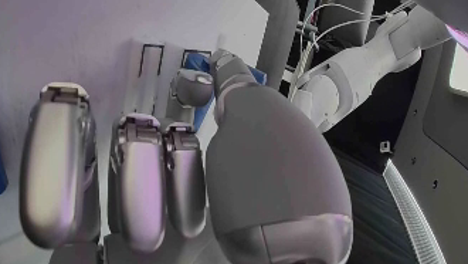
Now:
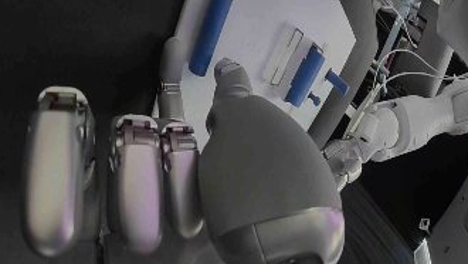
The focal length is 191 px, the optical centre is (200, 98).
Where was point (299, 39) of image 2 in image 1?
[161, 54]
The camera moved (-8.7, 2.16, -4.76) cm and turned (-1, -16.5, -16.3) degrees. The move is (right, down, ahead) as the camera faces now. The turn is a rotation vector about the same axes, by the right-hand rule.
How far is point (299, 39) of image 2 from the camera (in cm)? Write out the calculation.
Same point in image 1: (161, 54)
Lens distortion: too large to triangulate
Estimated depth: about 18.5 cm
